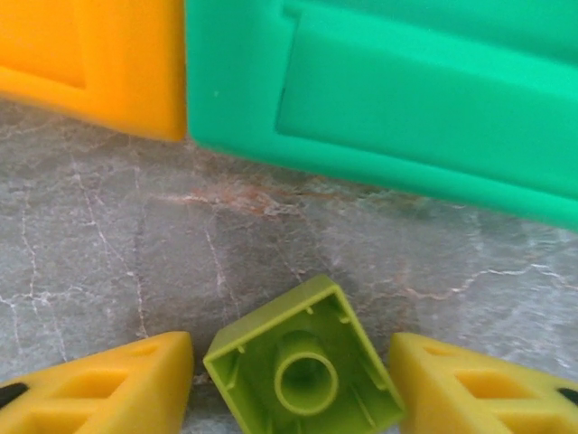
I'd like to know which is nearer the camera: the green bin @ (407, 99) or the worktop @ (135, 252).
the green bin
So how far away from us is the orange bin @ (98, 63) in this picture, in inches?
2.3 inches
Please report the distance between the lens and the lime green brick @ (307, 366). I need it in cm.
8.6 centimeters
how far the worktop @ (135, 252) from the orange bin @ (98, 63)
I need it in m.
0.052 meters
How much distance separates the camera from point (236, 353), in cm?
8.5 centimeters
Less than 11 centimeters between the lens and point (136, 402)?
yes
